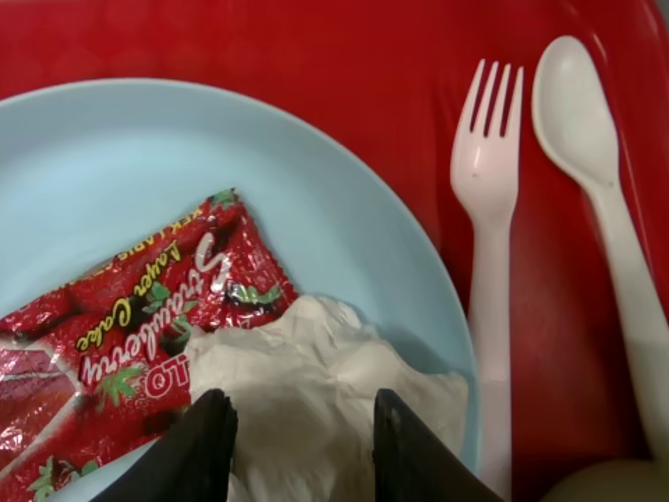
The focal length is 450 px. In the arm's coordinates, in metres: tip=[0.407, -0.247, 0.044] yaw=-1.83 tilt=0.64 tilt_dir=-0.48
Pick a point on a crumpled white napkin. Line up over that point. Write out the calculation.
Crumpled white napkin: pixel (318, 370)
Where the gripper would land: (293, 403)
Error right in the image ≈ 0.007 m
Error up in the image ≈ 0.007 m
Image right, in the arm's axes = (cos(yaw), sin(yaw)) = (cos(-1.83), sin(-1.83)) = (-0.256, -0.967)
Image up, in the arm's axes = (-sin(yaw), cos(yaw)) = (0.967, -0.256)
Move = error right × image right + error up × image up = 0.007 × (-0.256, -0.967) + 0.007 × (0.967, -0.256) = (0.005, -0.009) m
Goal = tip + move = (0.407, -0.247) + (0.005, -0.009) = (0.412, -0.256) m
Length of the move = √(0.005² + (-0.009)²) = 0.010 m
Lined up before the move (within 0.02 m)? 0.010 < 0.02, so yes
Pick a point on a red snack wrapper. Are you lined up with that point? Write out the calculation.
Red snack wrapper: pixel (96, 370)
Where the gripper would land: (293, 403)
Error right in the image ≈ -0.049 m
Error up in the image ≈ 0.007 m
Image right, in the arm's axes = (cos(yaw), sin(yaw)) = (cos(-1.83), sin(-1.83)) = (-0.256, -0.967)
Image up, in the arm's axes = (-sin(yaw), cos(yaw)) = (0.967, -0.256)
Move = error right × image right + error up × image up = -0.049 × (-0.256, -0.967) + 0.007 × (0.967, -0.256) = (0.019, 0.046) m
Goal = tip + move = (0.407, -0.247) + (0.019, 0.046) = (0.426, -0.201) m
Length of the move = √(0.019² + 0.046²) = 0.050 m
Lined up (within 0.02 m)? 0.050 ≥ 0.02, so no
